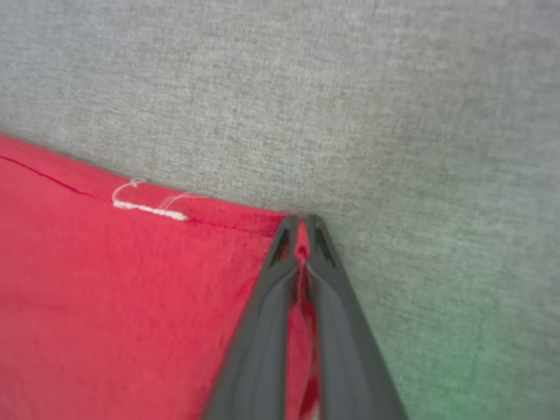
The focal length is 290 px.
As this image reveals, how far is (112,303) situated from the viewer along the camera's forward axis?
10.8 cm

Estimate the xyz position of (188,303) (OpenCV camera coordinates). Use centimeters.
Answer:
(-3.1, 3.2, 10.0)

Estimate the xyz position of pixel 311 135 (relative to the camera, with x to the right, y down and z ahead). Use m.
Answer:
(0.010, -0.024, 0.091)

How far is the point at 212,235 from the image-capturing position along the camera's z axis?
0.097 metres

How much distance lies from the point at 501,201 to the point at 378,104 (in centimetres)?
4.6

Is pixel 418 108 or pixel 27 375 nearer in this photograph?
pixel 418 108

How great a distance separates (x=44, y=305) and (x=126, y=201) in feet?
0.195

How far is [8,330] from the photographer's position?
0.123m

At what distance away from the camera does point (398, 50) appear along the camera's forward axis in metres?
0.084

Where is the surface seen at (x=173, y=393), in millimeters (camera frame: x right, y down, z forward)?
(-38, 66, 103)

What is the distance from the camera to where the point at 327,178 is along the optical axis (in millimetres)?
90

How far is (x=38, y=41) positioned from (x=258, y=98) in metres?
0.103

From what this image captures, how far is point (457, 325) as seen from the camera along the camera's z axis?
82mm

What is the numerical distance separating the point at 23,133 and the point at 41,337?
85 millimetres

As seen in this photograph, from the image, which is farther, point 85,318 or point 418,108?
point 85,318

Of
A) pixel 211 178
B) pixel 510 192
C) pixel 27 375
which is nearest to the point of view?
pixel 510 192

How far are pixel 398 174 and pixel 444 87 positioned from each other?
2.9 centimetres

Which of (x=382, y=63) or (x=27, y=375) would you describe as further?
(x=27, y=375)

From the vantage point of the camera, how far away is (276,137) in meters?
0.094

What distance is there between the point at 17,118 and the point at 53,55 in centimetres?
3.1

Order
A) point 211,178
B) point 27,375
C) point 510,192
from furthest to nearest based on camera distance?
point 27,375, point 211,178, point 510,192

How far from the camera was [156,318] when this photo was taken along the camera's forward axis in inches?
4.07

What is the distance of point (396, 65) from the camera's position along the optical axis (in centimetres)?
8.4
